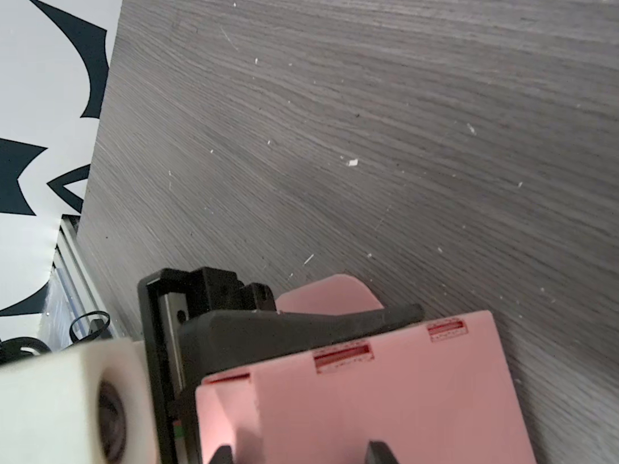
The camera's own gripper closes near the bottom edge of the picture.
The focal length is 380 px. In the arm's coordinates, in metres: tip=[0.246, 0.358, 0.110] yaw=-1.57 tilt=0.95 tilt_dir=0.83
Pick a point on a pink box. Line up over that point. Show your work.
Pink box: pixel (416, 388)
Spot straight below the gripper: (298, 462)
Offset right in the image ~ 0.013 m
Offset up in the image ~ 0.013 m
Image right, in the arm's axes = (cos(yaw), sin(yaw)) = (cos(-1.57), sin(-1.57)) = (0.001, -1.000)
Image up, in the arm's axes = (-sin(yaw), cos(yaw)) = (1.000, 0.001)
Move = offset right * image right + offset up * image up = 0.013 * (0.001, -1.000) + 0.013 * (1.000, 0.001) = (0.013, -0.013) m
New position = tip + move = (0.246, 0.358) + (0.013, -0.013) = (0.259, 0.345) m
Length of the move = sqrt(0.013**2 + (-0.013)**2) = 0.018 m
Lined up already (within 0.02 m)? 0.018 < 0.02, so yes
